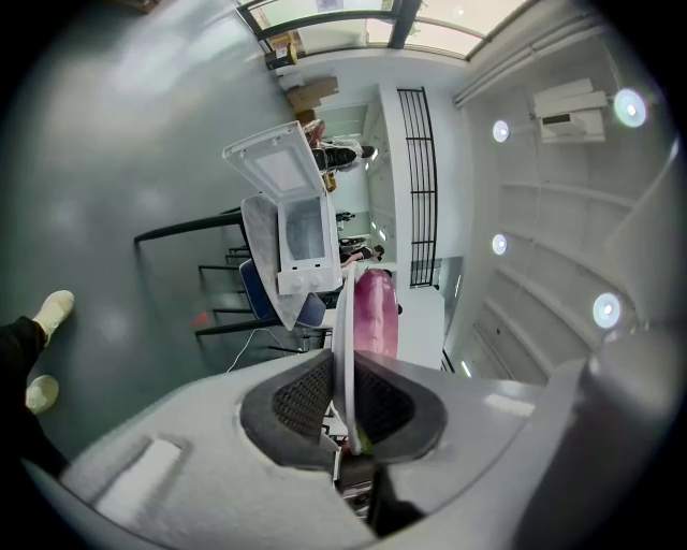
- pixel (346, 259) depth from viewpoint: 257 centimeters
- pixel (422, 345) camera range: 326 centimeters
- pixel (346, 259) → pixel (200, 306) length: 203 centimeters
